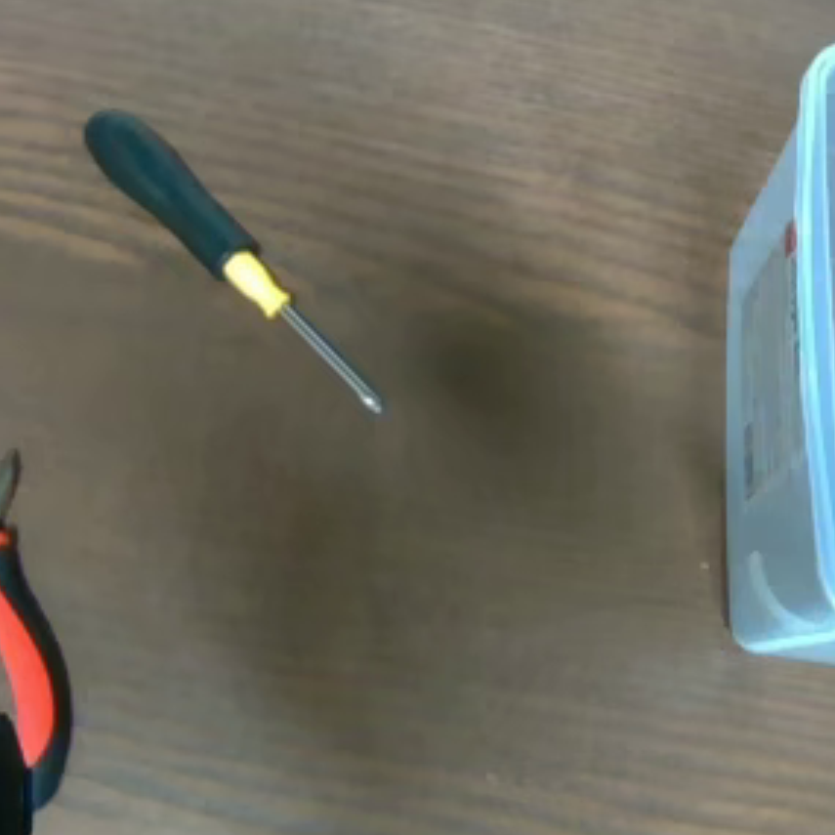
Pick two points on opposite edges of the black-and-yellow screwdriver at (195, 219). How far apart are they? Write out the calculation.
Physical size ≈ 15.4 cm
Edges: (93, 117), (383, 407)
Apparent size = √((383 - 93)² + (407 - 117)²) = 410 px
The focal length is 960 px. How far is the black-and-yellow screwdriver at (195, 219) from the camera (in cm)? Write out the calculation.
Distance from the camera = focal length × physical size / apparent size = 960 × 15.4 / 410 = 36.1 cm
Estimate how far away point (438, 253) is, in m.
0.36
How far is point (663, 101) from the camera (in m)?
0.40
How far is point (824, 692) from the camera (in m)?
0.32
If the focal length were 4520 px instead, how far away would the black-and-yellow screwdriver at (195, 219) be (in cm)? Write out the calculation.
Distance from the camera = focal length × physical size / apparent size = 4520 × 15.4 / 410 = 169.8 cm
